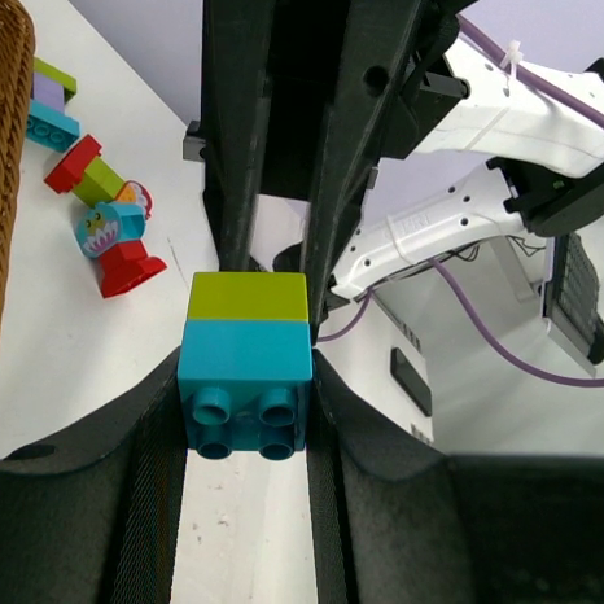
[request] Along its longest axis, how long is the yellow-green brick at <223, 296>? Measure in millimeters.
[reply] 31 mm
[request] Camera-to-yellow-green brick at <223, 296> range? Measure in millimeters.
[reply] 134 mm
